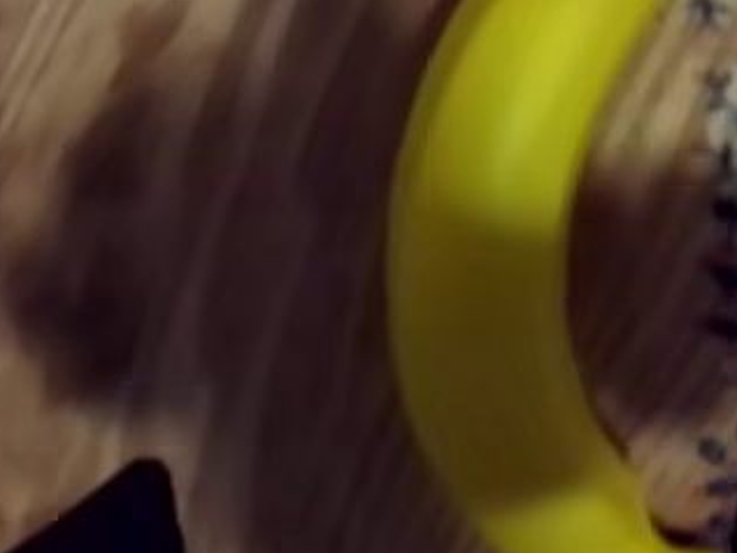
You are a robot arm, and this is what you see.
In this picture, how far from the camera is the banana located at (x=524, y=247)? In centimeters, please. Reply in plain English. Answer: From the lens, the banana located at (x=524, y=247) is about 14.4 cm away.
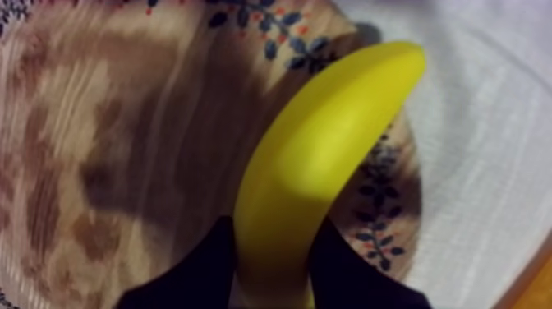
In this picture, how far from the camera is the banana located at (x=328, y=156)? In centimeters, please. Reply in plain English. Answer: From the lens, the banana located at (x=328, y=156) is about 8.8 cm away.
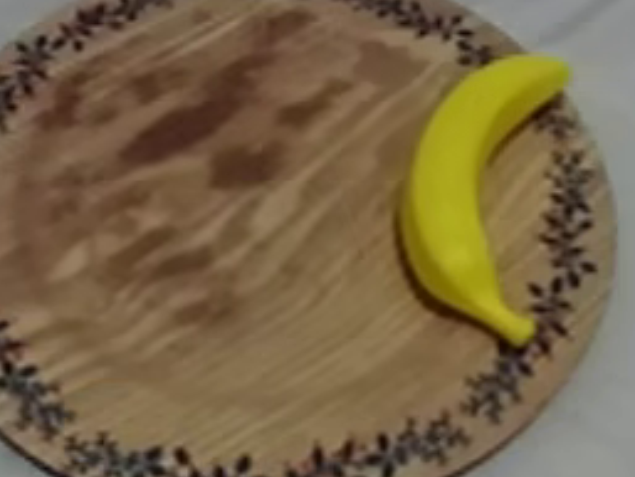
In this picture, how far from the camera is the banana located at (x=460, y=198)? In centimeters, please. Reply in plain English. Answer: From the lens, the banana located at (x=460, y=198) is about 38.0 cm away.
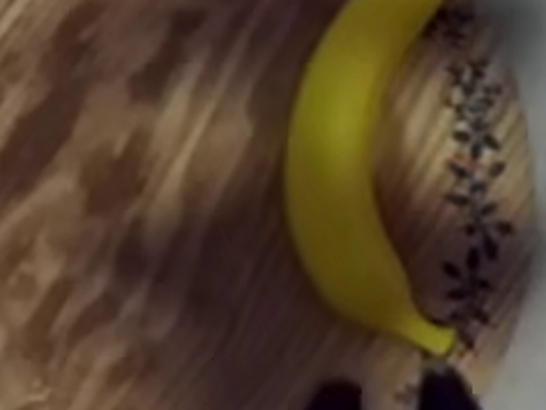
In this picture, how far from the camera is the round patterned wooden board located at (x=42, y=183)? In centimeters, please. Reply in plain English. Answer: From the lens, the round patterned wooden board located at (x=42, y=183) is about 35.9 cm away.
